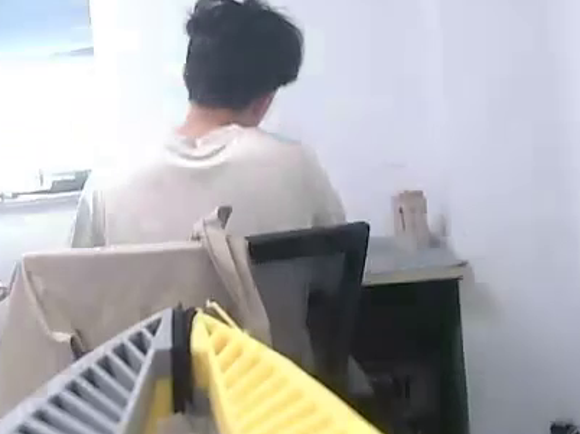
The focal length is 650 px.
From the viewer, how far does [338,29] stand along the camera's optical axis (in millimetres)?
1706

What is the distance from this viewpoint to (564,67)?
127.8 centimetres

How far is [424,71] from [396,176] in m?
0.276

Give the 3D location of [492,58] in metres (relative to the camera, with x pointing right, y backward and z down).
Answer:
(0.436, -1.482, -0.345)

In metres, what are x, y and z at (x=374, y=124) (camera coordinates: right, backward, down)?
(0.219, -1.746, -0.242)

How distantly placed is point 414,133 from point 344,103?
0.646 feet

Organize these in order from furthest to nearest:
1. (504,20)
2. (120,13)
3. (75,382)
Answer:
1. (120,13)
2. (504,20)
3. (75,382)

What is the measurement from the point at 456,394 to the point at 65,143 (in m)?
1.348

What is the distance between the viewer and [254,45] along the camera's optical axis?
36.00 inches

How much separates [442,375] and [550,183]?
52.2cm

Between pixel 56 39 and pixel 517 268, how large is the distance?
1474mm

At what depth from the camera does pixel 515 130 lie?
144.2cm

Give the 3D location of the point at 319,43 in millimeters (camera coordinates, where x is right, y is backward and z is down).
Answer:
(76, -1715, -449)

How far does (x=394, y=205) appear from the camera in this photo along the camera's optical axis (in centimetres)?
173.9

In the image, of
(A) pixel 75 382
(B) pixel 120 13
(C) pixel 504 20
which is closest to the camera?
(A) pixel 75 382

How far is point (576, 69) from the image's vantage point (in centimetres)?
124.6

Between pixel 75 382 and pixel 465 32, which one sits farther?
pixel 465 32

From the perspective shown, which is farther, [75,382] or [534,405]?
[534,405]

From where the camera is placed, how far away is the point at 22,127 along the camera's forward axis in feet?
6.659

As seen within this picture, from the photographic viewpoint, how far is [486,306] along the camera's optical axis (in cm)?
156.7

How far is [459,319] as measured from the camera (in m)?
1.558

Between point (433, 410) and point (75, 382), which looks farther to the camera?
point (433, 410)

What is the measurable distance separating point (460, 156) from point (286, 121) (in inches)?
17.62
